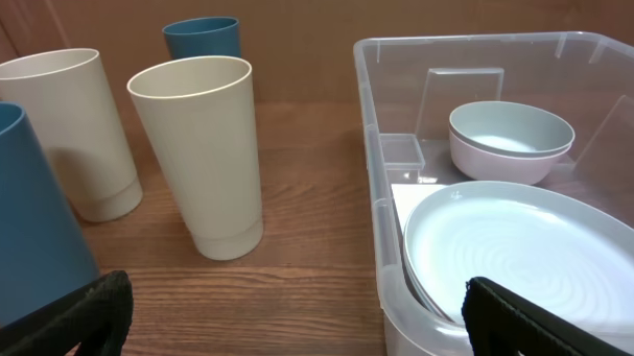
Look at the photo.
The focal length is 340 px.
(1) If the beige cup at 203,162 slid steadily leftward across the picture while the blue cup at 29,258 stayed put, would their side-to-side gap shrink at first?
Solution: yes
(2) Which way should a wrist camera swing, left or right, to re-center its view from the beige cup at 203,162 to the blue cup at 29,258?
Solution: left
